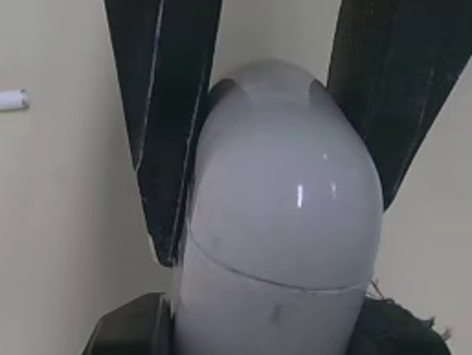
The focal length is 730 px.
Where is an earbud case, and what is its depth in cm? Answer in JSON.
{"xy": [274, 273], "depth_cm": 7.1}
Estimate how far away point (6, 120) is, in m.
0.24
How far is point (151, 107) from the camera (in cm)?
8.7
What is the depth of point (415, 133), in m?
0.09
